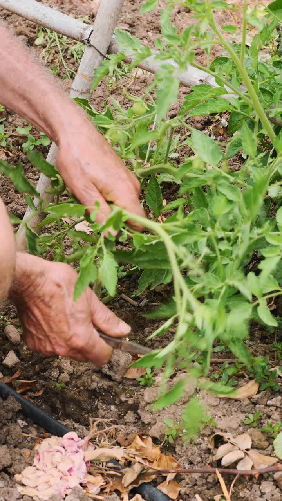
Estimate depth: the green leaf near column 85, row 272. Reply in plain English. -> It's about 967mm away.
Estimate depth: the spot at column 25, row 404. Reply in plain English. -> It's about 1200mm away.
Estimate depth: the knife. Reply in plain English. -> It's about 1067mm away.
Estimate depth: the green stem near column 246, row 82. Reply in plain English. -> It's about 1041mm away.
